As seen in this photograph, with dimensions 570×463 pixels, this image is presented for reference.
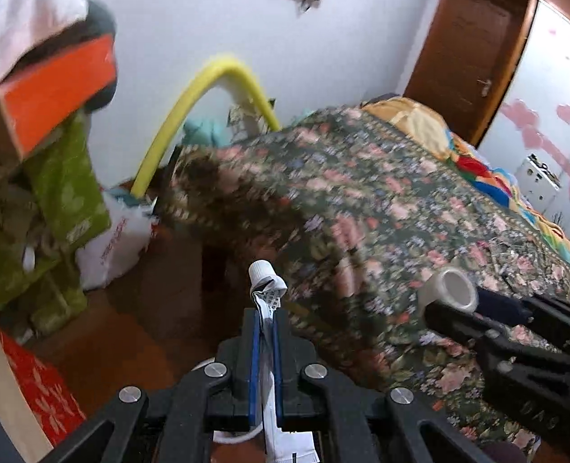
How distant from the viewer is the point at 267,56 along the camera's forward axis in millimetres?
1099

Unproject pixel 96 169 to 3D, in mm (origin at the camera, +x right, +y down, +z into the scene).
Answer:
(-668, -233, 804)

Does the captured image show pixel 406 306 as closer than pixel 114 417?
No

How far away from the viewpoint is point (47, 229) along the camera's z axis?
1.225 ft

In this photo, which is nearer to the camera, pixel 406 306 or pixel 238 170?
pixel 406 306

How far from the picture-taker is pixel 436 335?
1.207 ft

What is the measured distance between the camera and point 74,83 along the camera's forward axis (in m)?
0.261

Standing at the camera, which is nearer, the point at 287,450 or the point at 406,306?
the point at 287,450

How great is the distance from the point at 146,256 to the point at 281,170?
23.49 inches

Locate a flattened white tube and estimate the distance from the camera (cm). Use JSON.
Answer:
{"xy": [266, 298], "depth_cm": 13.6}

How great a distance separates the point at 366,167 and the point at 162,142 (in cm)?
74.9

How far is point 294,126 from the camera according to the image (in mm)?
696

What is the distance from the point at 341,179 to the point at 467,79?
2.669 m

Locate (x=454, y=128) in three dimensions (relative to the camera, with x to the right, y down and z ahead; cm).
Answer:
(176.1, -108.1, 233.2)

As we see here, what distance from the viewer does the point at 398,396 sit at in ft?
0.205

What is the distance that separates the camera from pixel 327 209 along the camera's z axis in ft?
1.383

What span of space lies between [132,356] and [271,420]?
69.7 centimetres

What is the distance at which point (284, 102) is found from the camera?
1425 mm
